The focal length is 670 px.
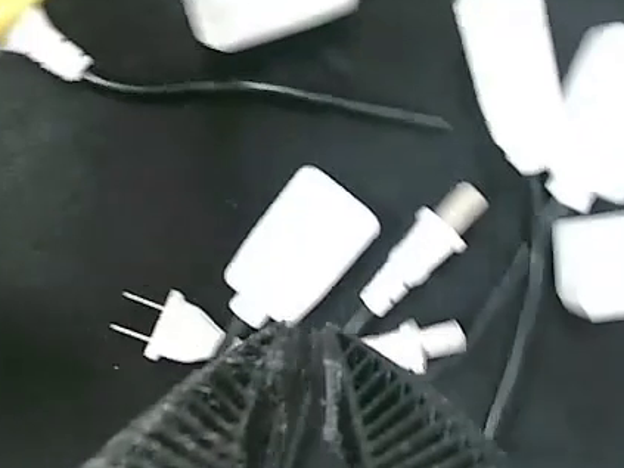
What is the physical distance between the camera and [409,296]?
24.2cm

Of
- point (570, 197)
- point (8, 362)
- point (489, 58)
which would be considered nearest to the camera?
point (489, 58)

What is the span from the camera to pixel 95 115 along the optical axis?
0.24 metres

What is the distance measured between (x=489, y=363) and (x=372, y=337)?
4.5 centimetres

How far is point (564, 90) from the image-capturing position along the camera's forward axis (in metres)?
0.22

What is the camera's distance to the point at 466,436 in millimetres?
98

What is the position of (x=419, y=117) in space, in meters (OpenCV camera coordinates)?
(0.037, -0.040, 0.231)

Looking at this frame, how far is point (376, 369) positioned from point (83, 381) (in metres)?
0.17

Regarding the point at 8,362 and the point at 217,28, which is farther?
the point at 8,362

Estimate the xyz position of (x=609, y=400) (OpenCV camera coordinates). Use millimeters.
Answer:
(111, 62, 244)

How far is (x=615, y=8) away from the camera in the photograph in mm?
224

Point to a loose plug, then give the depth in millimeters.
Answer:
(171,327), 233 millimeters

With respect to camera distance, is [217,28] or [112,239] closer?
[217,28]

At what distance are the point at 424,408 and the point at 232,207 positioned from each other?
0.15 metres

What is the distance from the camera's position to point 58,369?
251 mm

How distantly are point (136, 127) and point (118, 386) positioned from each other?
9.4 centimetres

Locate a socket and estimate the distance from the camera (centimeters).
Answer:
[304, 248], 22.3 centimeters

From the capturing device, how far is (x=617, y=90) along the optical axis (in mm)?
214

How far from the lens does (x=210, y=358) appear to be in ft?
0.79
